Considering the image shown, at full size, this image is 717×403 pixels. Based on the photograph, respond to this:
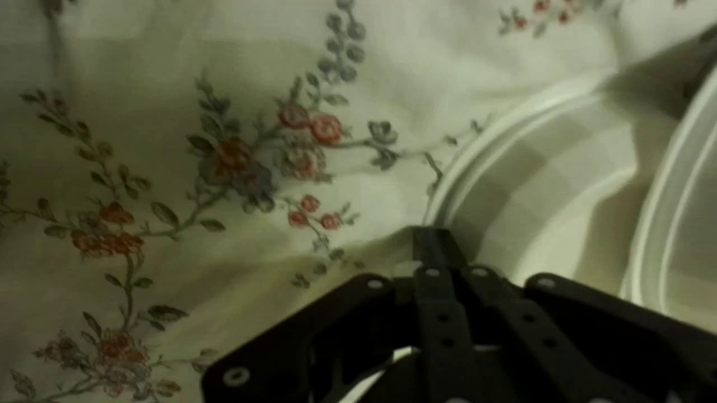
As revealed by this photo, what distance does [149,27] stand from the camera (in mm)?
121

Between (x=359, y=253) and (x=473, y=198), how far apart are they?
4.9 centimetres

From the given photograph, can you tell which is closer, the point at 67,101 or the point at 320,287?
the point at 67,101

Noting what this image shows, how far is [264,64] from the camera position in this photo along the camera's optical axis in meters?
0.13

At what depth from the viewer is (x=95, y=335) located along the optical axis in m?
0.17

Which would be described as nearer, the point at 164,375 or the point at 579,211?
the point at 579,211

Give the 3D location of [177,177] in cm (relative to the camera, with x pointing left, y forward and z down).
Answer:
(6.4, 14.4, -1.0)

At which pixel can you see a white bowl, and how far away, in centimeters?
(552, 179), 14.4 centimeters

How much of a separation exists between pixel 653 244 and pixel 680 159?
0.03 m

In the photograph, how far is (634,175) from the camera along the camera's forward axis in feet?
0.47

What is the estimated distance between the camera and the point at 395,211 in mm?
160

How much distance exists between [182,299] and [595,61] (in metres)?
0.18

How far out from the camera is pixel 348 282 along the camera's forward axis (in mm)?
122

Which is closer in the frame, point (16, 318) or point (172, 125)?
point (172, 125)

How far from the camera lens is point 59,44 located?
12.0 centimetres

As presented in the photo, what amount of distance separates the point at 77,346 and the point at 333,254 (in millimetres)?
115

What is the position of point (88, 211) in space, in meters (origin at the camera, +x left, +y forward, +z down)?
(0.097, 0.145, 0.002)

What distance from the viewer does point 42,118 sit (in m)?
0.13
